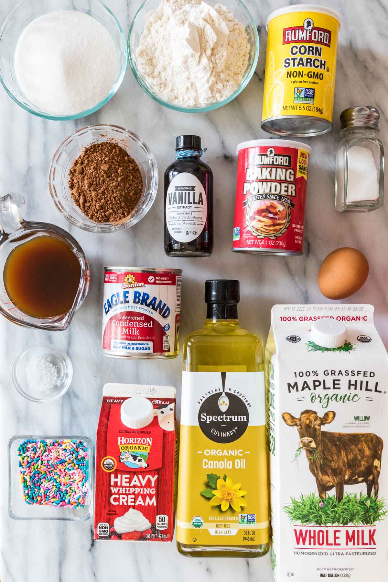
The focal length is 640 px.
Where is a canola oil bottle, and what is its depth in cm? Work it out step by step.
Pixel: (222, 435)
Edge pixels: (222, 279), (222, 554)
Size in pixels = 554 − 279 = 275 px
Actual size ≈ 25.4 cm
Depth = focal length × actual size ÷ size in pixels = 640 × 25.4 ÷ 275 = 59.1 cm
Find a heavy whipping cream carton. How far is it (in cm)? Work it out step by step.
Pixel: (136, 463)
Edge pixels: (133, 540), (138, 385)
Size in pixels = √((138 − 133)² + (540 − 385)²) = 155 px
Actual size ≈ 14.4 cm
Depth = focal length × actual size ÷ size in pixels = 640 × 14.4 ÷ 155 = 59.5 cm
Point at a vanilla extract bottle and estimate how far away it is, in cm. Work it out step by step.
Pixel: (188, 201)
Edge pixels: (188, 135), (188, 256)
Size in pixels = 256 − 135 = 121 px
Actual size ≈ 11.4 cm
Depth = focal length × actual size ÷ size in pixels = 640 × 11.4 ÷ 121 = 60.3 cm
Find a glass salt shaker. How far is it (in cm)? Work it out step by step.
Pixel: (359, 161)
Edge pixels: (358, 211), (361, 105)
Size in pixels = √((361 − 358)² + (211 − 105)²) = 106 px
Actual size ≈ 10.3 cm
Depth = focal length × actual size ÷ size in pixels = 640 × 10.3 ÷ 106 = 62.2 cm
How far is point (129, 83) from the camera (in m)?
0.656
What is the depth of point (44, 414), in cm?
66.1
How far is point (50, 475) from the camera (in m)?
0.635
